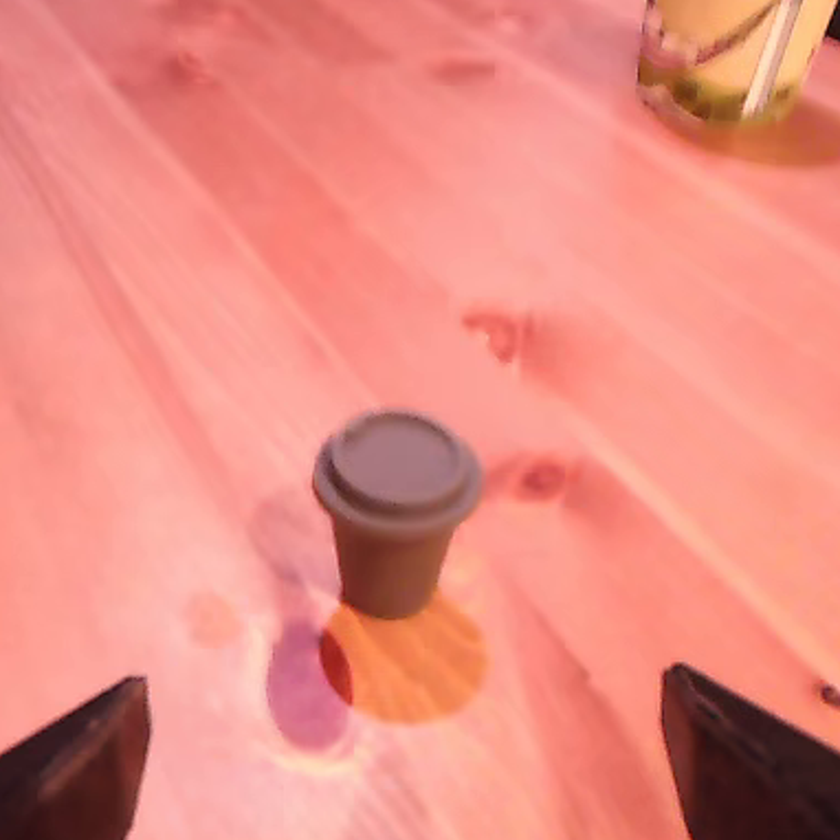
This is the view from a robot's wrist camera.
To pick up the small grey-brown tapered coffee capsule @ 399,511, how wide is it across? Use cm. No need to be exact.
3 cm
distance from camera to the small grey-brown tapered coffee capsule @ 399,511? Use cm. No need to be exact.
20 cm
